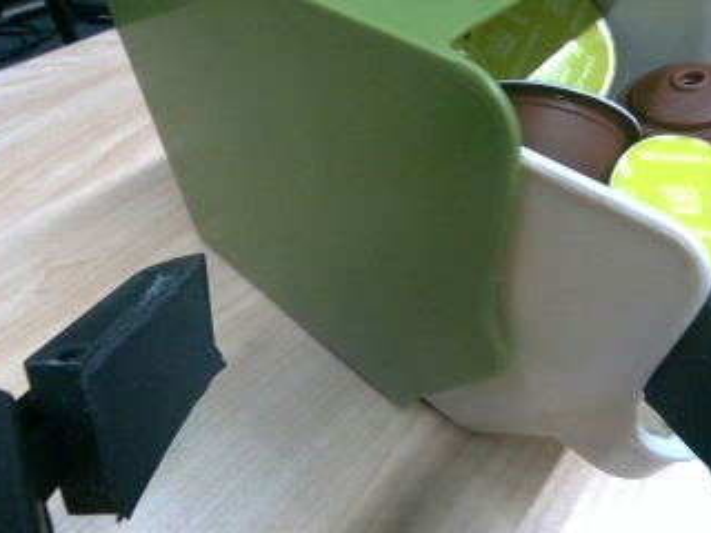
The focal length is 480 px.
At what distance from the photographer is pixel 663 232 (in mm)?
61

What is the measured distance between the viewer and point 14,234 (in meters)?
0.23

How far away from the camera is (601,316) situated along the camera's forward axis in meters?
0.08

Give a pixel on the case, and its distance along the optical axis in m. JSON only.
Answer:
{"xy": [325, 189], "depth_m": 0.117}

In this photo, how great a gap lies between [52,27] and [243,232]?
1924mm

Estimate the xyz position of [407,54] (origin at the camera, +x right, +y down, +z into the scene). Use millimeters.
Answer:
(8, -33, 75)

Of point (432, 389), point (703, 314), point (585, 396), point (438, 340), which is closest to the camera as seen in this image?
point (703, 314)

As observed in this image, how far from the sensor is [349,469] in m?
0.16

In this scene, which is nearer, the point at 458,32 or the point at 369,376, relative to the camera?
the point at 458,32

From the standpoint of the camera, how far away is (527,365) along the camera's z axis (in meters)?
0.10

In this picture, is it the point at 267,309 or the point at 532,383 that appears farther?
the point at 267,309

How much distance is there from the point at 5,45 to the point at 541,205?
2.03 metres

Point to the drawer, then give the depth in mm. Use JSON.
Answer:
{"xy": [589, 300], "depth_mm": 75}

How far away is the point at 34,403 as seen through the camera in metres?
0.06

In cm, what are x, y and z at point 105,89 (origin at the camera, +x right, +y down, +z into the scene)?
(-15.5, -11.0, 30.3)

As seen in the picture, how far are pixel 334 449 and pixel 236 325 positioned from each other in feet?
0.21

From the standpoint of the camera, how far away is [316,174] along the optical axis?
0.380ft

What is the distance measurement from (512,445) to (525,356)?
0.08 m

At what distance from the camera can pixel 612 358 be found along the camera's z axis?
0.263 ft
